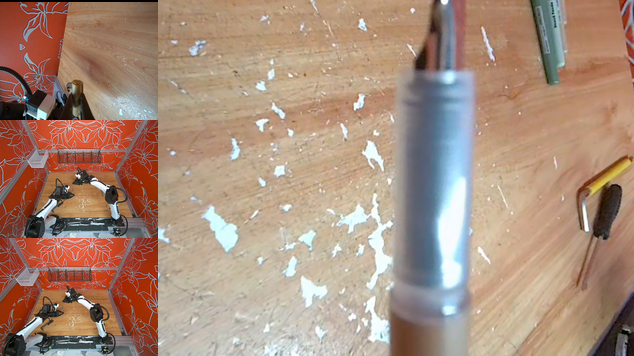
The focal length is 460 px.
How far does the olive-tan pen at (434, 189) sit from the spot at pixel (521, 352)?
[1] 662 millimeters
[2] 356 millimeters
2
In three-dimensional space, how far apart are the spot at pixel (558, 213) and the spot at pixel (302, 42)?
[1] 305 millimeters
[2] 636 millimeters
1
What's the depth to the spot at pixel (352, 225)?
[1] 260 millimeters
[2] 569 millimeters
1
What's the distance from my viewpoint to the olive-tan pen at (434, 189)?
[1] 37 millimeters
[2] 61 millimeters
2
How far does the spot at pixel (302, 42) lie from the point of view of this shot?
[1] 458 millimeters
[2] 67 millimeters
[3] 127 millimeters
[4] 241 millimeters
4
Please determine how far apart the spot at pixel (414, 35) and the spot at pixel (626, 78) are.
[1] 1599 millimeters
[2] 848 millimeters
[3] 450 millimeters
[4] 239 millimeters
3
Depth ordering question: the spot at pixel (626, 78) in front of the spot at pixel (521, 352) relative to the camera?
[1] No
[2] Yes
1
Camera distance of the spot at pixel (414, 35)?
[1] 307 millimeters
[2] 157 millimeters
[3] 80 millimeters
1
